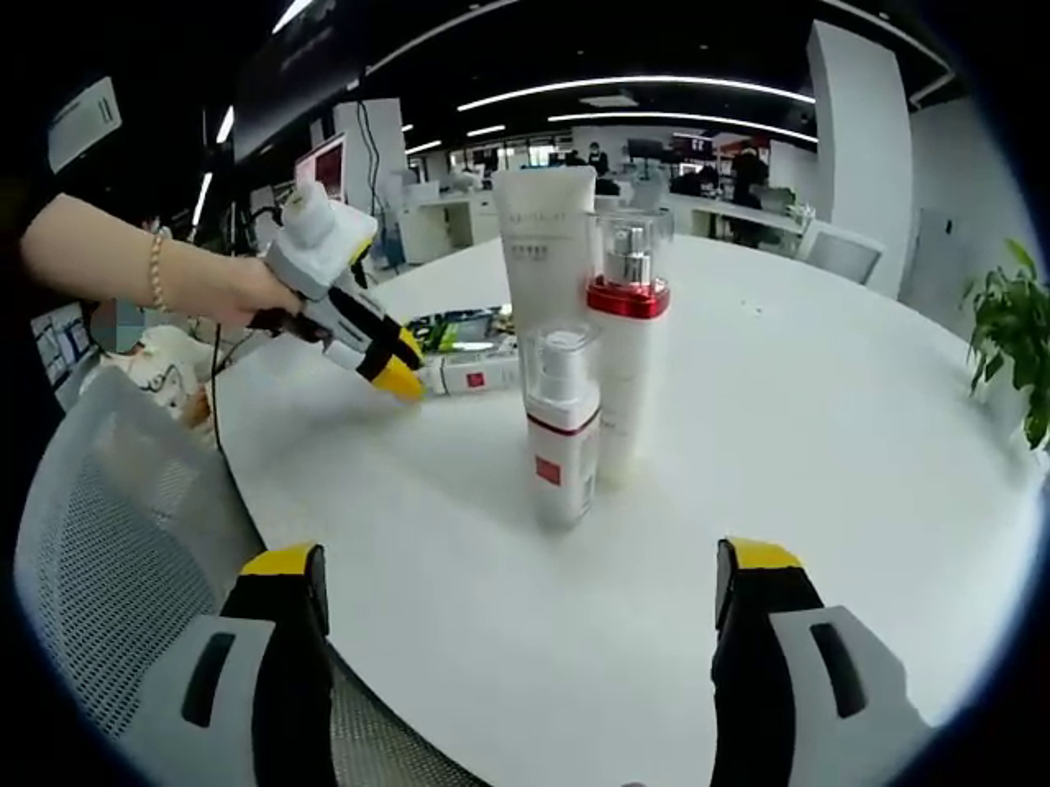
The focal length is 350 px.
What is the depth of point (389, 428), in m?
0.292
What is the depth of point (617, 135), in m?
4.385
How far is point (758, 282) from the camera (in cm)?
53.5
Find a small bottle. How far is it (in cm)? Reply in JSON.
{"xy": [563, 397], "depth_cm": 14.5}
